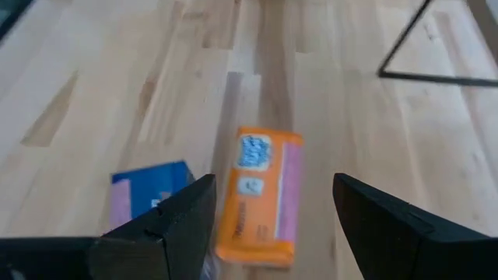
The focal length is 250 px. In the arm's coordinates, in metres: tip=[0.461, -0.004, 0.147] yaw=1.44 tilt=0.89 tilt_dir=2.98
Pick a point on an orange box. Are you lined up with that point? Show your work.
Orange box: pixel (257, 194)
Spot straight below the gripper: (272, 200)
Error right in the image ~ -0.008 m
Error up in the image ~ 0.002 m
Image right, in the arm's axes = (cos(yaw), sin(yaw)) = (cos(1.44), sin(1.44)) = (0.130, 0.991)
Image up, in the arm's axes = (-sin(yaw), cos(yaw)) = (-0.991, 0.130)
Move = error right * image right + error up * image up = -0.008 * (0.130, 0.991) + 0.002 * (-0.991, 0.130) = (-0.003, -0.008) m
New position = tip + move = (0.461, -0.004) + (-0.003, -0.008) = (0.458, -0.012) m
Length of the move = sqrt((-0.003)**2 + (-0.008)**2) = 0.009 m
Lined up (within 0.02 m)? 0.009 < 0.02, so yes
